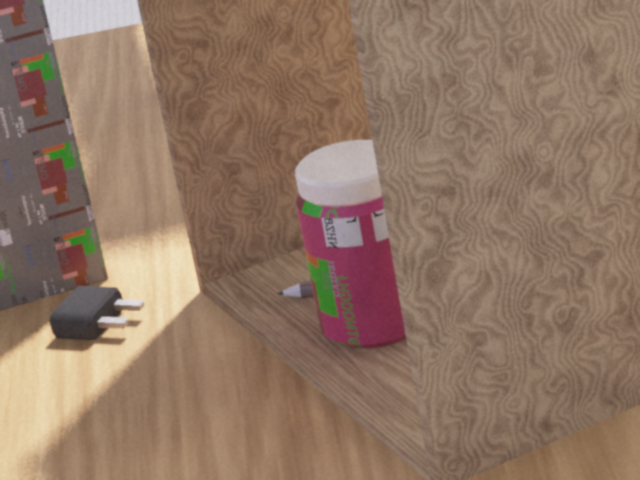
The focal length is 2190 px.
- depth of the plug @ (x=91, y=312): 1.32 m.
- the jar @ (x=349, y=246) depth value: 1.21 m.
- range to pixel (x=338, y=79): 1.35 m.
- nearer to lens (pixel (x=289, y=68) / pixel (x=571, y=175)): Pixel (x=571, y=175).
